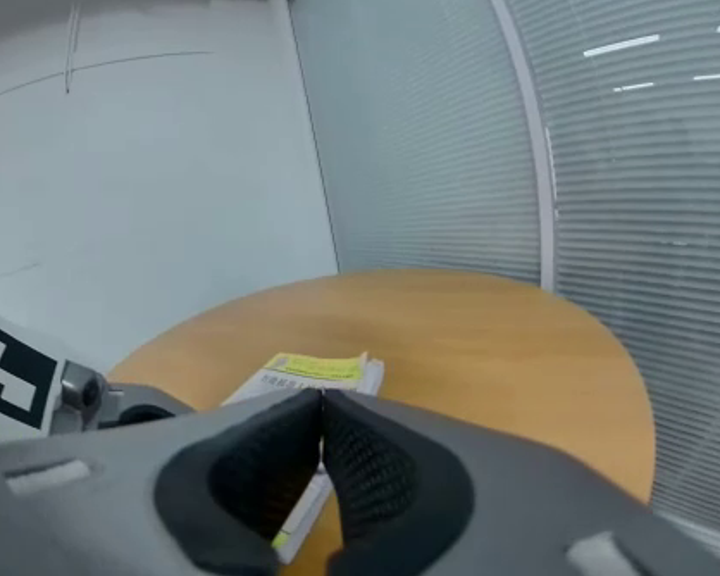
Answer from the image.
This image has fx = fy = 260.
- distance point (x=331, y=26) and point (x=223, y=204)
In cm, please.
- 111.8 centimeters.
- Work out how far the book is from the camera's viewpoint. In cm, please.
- 36.2 centimeters.
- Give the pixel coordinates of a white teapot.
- I don't see a white teapot.
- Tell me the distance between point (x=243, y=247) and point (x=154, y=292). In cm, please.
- 57.8 centimeters.
